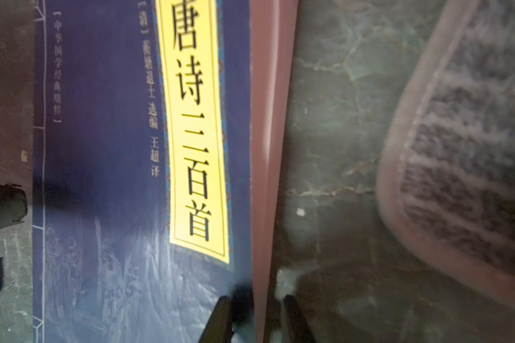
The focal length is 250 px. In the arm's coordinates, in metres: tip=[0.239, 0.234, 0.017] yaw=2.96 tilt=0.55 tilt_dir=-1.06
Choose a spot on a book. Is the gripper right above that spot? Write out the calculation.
Book: at (164, 33)
Where the gripper would land: (258, 314)
Gap right in the picture ≈ -0.033 m
Gap up in the picture ≈ 0.097 m
Picture right, in the arm's axes = (cos(yaw), sin(yaw)) = (cos(2.96), sin(2.96)) = (-0.984, 0.181)
Picture up, in the arm's axes = (-sin(yaw), cos(yaw)) = (-0.181, -0.984)
Move = gap right × picture right + gap up × picture up = -0.033 × (-0.984, 0.181) + 0.097 × (-0.181, -0.984) = (0.015, -0.101) m
New position = tip + move = (0.239, 0.234) + (0.015, -0.101) = (0.254, 0.133) m
Distance to move = √(0.015² + (-0.101)²) = 0.102 m
Lined up (within 0.02 m)? 0.102 ≥ 0.02, so no
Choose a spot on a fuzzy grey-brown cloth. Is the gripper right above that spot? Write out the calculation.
Fuzzy grey-brown cloth: at (497, 178)
Where the gripper would land: (258, 314)
Gap right in the picture ≈ 0.073 m
Gap up in the picture ≈ 0.050 m
Picture right, in the arm's axes = (cos(yaw), sin(yaw)) = (cos(2.96), sin(2.96)) = (-0.984, 0.181)
Picture up, in the arm's axes = (-sin(yaw), cos(yaw)) = (-0.181, -0.984)
Move = gap right × picture right + gap up × picture up = 0.073 × (-0.984, 0.181) + 0.050 × (-0.181, -0.984) = (-0.081, -0.036) m
New position = tip + move = (0.239, 0.234) + (-0.081, -0.036) = (0.158, 0.198) m
Distance to move = √((-0.081)² + (-0.036)²) = 0.089 m
Lined up (within 0.02 m)? 0.089 ≥ 0.02, so no
